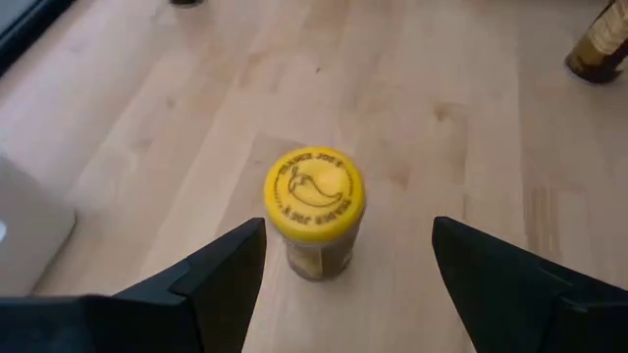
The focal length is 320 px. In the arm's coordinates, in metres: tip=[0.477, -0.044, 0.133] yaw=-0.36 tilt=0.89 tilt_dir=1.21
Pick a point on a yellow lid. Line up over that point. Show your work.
Yellow lid: at (315, 199)
Spot straight below the gripper: (329, 304)
Gap right in the image ≈ -0.011 m
Gap up in the image ≈ 0.026 m
Image right, in the arm's axes = (cos(yaw), sin(yaw)) = (cos(-0.36), sin(-0.36)) = (0.936, -0.352)
Image up, in the arm's axes = (-sin(yaw), cos(yaw)) = (0.352, 0.936)
Move = gap right · image right + gap up · image up = -0.011 · (0.936, -0.352) + 0.026 · (0.352, 0.936) = (-0.001, 0.028) m
New position = tip + move = (0.477, -0.044) + (-0.001, 0.028) = (0.476, -0.016) m
Length of the move = √((-0.001)² + 0.028²) = 0.028 m
Lined up already (within 0.02 m)? 0.028 ≥ 0.02, so no
